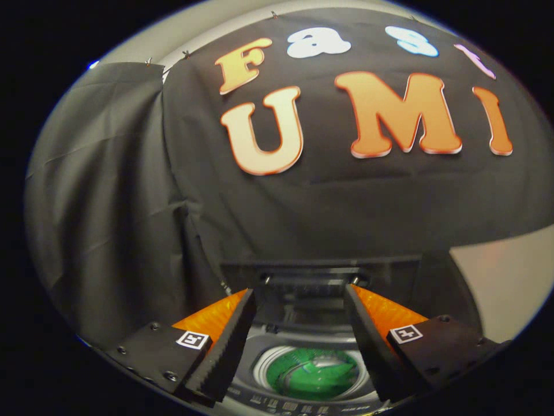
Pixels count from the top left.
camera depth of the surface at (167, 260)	67.3 centimetres
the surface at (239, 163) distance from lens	72.1 centimetres
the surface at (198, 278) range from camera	79.8 centimetres
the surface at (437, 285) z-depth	51.7 centimetres
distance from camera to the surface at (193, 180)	79.0 centimetres
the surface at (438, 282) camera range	51.3 centimetres
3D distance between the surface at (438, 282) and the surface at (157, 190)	127.0 centimetres
